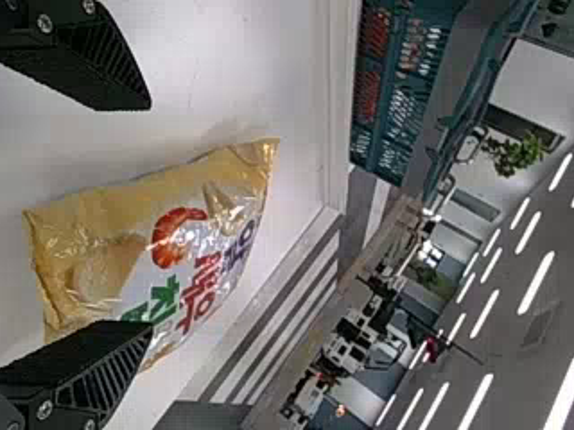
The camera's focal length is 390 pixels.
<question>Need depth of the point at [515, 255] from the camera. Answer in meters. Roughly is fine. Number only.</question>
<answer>9.0</answer>
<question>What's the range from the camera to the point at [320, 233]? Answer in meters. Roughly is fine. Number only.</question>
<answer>3.9</answer>
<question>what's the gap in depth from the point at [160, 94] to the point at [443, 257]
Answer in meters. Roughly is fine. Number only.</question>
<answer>13.4</answer>
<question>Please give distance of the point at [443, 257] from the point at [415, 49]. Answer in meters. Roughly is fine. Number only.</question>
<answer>14.4</answer>
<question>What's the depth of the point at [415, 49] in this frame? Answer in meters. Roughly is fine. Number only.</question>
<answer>0.4</answer>
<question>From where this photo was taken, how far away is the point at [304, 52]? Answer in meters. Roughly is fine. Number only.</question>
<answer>0.4</answer>
